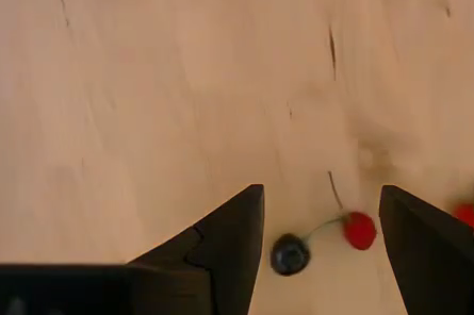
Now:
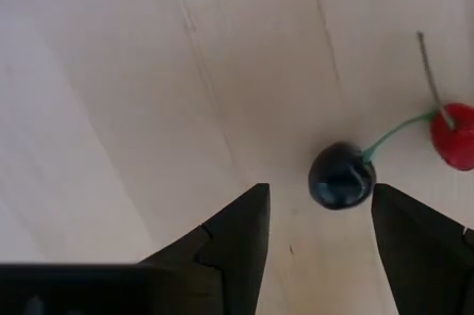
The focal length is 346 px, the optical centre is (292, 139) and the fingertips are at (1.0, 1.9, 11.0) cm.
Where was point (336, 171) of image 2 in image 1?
[287, 250]
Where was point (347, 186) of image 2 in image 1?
[293, 258]
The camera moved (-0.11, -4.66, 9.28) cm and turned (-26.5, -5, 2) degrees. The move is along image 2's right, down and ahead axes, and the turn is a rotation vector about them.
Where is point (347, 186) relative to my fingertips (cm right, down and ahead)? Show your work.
In image 1: (293, 258)
Lens distortion: small
Without the rotation = (293, 258) rotated by (26.5, 5, -2) degrees = (324, 93)
Parallax in y = 93 − 186 = -93 px
Pixels from centre = 93 − 139 = -46 px
Depth = (focal length × move down − pixels from centre × move ahead) ÷ parallax = (346 × (-4.66) − (-46) × 9.28) ÷ (-93) = (-1612.36 − (-426.88)) ÷ (-93) = -1185.48 ÷ (-93) = 12.7 cm
Right of the camera = (x − centre x) × depth ÷ focal length = (347 − 292) × 12.7 ÷ 346 = 2.0 cm
Down from the camera = (y − centre y) × depth ÷ focal length = (186 − 139) × 12.7 ÷ 346 = 1.7 cm
From the fingertips = (right, down, depth) − fingertips = (2.0, 1.7, 12.7) − (1.0, 1.9, 11.0) = (1.0, -0.2, 1.7) cm
If I closed now, would that point be between the fingertips? no
